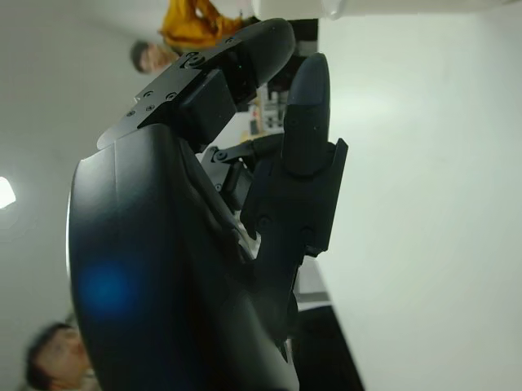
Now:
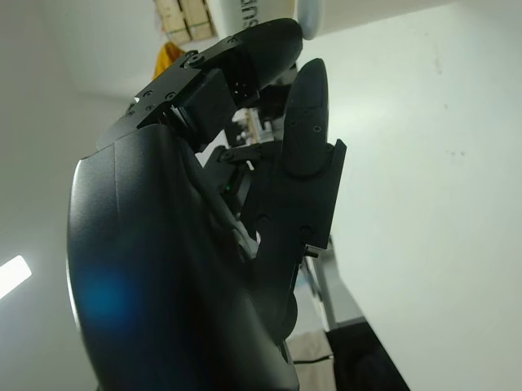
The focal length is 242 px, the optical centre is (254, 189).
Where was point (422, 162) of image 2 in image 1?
[410, 159]
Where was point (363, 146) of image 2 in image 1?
[362, 134]
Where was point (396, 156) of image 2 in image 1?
[389, 150]
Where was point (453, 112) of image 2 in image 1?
[449, 118]
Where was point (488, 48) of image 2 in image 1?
[495, 64]
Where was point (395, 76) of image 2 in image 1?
[407, 71]
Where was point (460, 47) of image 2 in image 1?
[471, 57]
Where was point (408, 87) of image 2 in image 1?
[416, 85]
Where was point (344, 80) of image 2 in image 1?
[360, 64]
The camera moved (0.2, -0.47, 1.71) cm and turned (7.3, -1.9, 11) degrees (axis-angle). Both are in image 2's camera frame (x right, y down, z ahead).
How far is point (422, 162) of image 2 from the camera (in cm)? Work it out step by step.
Match in image 1: (410, 159)
Lens distortion: small
Corrected for the turn = (410, 159) rotated by (-7.3, 1.9, -11) degrees = (413, 159)
Disparity in x = 413 − 422 = -9 px, too small to triangulate
Depth ≈ 25.4 cm
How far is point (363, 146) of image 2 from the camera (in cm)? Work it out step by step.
Match in image 1: (362, 134)
Lens distortion: small
Corrected for the turn = (362, 134) rotated by (-7.3, 1.9, -11) degrees = (359, 145)
Disparity in x = 359 − 363 = -4 px, too small to triangulate
Depth ≈ 36.1 cm
